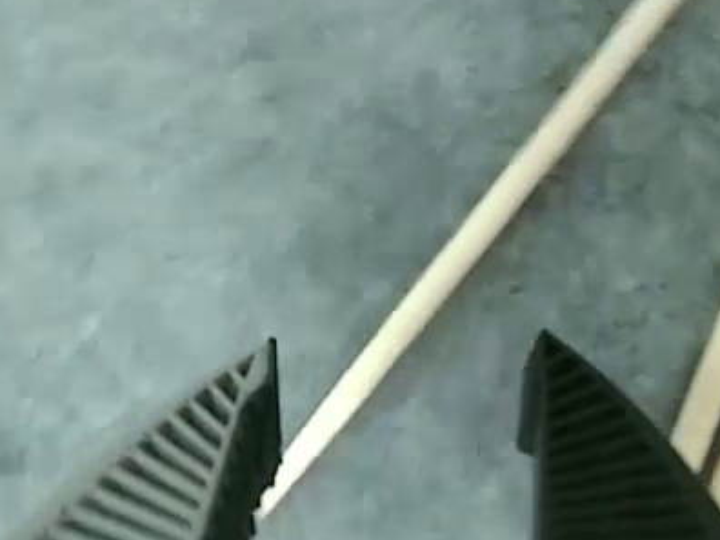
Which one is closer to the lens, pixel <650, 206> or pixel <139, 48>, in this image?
pixel <650, 206>
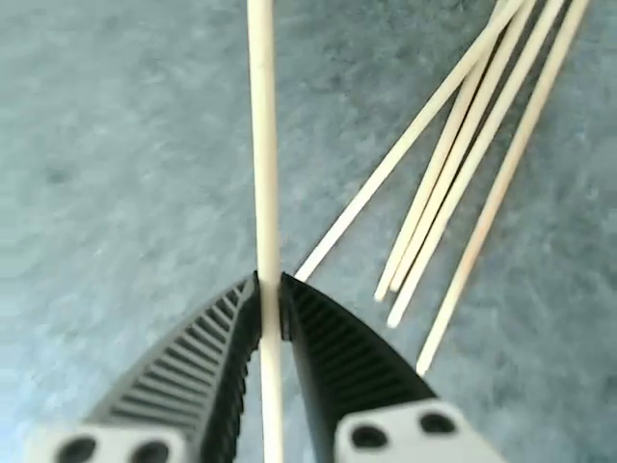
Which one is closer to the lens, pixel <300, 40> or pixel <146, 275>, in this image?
pixel <300, 40>
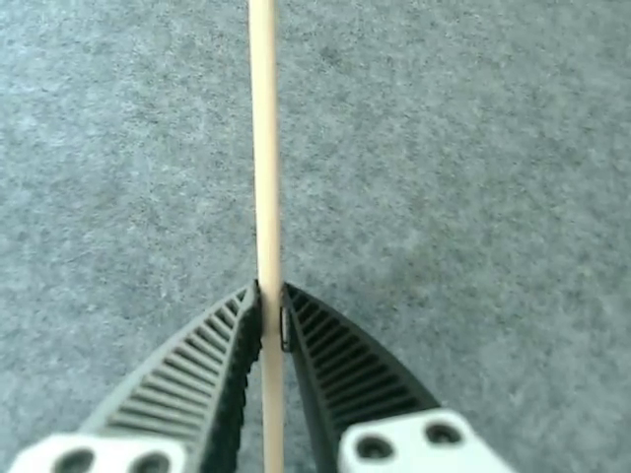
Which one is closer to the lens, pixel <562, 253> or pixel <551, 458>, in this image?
pixel <551, 458>
